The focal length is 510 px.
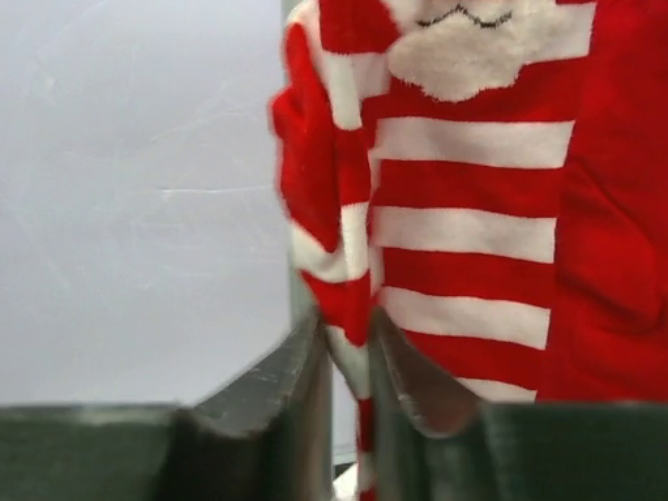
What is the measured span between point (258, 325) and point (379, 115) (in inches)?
11.48

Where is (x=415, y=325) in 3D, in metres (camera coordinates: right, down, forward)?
(0.027, 0.025, 0.167)

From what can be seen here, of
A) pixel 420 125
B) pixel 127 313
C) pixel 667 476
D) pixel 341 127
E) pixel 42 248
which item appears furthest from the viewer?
pixel 127 313

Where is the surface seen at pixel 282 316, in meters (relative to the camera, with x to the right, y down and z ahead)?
(-0.041, 0.053, 0.413)

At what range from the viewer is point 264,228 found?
0.387 m

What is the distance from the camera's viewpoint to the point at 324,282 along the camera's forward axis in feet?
0.457

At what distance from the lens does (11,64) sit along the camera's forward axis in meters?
0.322

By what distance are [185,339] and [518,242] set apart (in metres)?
0.311

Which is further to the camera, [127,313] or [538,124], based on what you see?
[127,313]

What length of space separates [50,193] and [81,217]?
0.081ft

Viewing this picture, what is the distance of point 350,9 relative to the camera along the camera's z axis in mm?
125

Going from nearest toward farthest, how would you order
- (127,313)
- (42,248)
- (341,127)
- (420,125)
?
(341,127)
(420,125)
(42,248)
(127,313)

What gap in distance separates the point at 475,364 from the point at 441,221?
50 millimetres

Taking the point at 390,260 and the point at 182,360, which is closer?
the point at 390,260

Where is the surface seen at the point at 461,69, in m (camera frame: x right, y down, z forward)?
(0.035, -0.050, 0.140)

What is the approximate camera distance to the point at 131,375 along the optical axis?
1.334 feet

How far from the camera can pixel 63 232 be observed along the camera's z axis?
0.362 m

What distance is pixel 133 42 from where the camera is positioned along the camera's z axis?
0.329 metres

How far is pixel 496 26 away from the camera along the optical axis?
5.29 inches

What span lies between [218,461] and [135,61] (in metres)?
0.343

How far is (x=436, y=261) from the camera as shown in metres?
0.162

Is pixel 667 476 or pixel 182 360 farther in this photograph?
pixel 182 360

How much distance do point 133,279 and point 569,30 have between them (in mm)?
335
